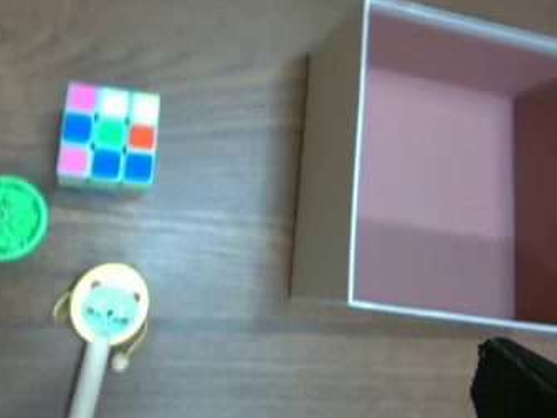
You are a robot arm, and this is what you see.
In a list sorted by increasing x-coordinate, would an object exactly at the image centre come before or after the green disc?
After.
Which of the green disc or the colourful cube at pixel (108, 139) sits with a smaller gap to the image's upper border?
The colourful cube.
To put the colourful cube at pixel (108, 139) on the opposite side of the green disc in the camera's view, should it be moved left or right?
Left.
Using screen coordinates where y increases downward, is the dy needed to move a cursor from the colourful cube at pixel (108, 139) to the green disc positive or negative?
Positive.
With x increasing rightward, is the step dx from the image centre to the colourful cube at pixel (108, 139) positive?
No.
